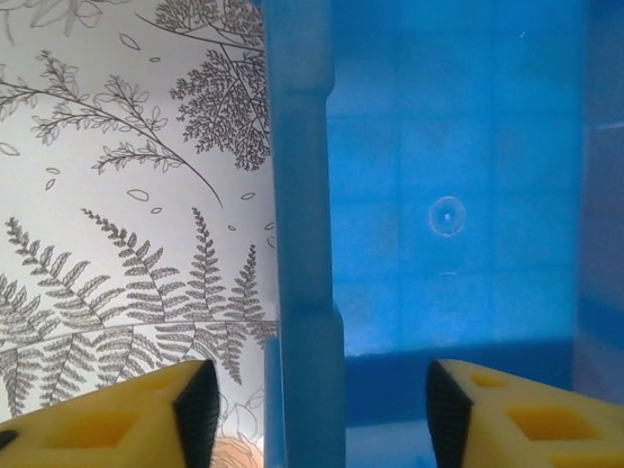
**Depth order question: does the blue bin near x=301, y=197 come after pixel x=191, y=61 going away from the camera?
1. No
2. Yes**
1.

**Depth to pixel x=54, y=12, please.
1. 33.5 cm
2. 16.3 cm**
2.

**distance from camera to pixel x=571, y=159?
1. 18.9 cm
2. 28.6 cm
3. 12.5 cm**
1.

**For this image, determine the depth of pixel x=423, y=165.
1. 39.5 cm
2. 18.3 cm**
2.

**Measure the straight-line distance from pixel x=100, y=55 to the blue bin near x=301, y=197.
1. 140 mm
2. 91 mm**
1.

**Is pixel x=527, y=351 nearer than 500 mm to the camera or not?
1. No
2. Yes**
2.

